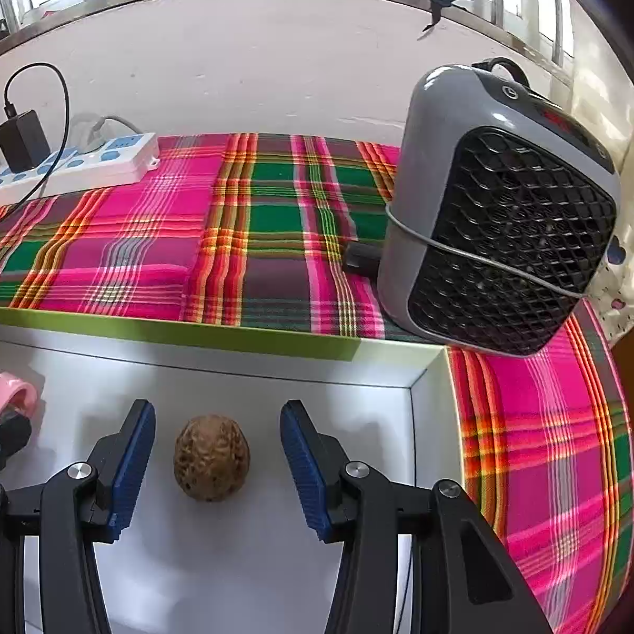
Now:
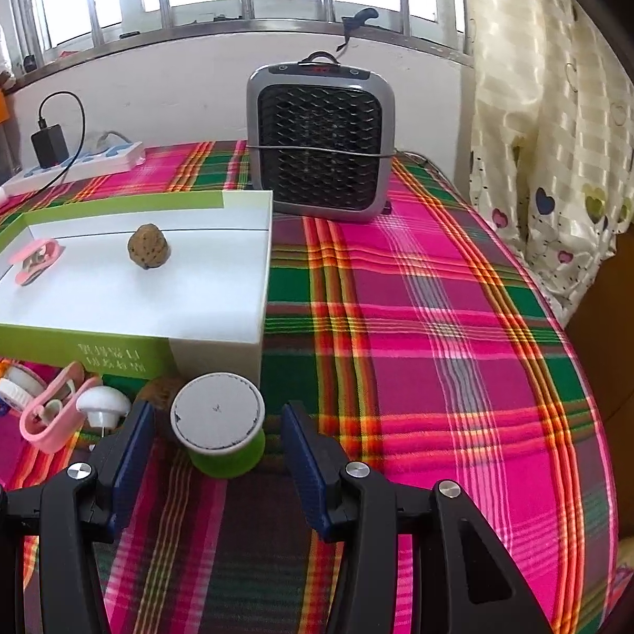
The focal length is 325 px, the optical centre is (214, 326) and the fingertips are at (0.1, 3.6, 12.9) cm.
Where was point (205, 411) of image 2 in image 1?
out of view
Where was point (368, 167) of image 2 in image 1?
[564, 304]
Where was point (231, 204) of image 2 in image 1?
[366, 359]
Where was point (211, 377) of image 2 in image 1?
out of view
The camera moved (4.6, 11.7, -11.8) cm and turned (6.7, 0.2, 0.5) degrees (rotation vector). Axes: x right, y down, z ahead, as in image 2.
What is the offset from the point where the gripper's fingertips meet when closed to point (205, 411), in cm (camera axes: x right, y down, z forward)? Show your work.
Match in image 1: out of view, so can't triangulate
Depth: about 11.2 cm
Right of the camera = (x - centre x) * depth / focal length = (205 - 214) * 11.2 / 325 = -0.3 cm
Down from the camera = (y - centre y) * depth / focal length = (411 - 326) * 11.2 / 325 = 2.9 cm
From the fingertips = (right, down, depth) - fingertips = (-0.3, 2.9, 11.2) - (0.1, 3.6, 12.9) = (-0.4, -0.7, -1.7) cm
Between the fingers? maybe
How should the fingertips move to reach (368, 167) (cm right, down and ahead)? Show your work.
Match in image 1: (564, 304)
Lens distortion: too large to triangulate
Depth: about 19.9 cm
Right of the camera: about 11.4 cm
Down from the camera: about -11.8 cm
From the fingertips = (right, down, depth) - fingertips = (11.4, -11.8, 19.9) - (0.1, 3.6, 12.9) = (11.3, -15.4, 7.0) cm
Between the fingers? no
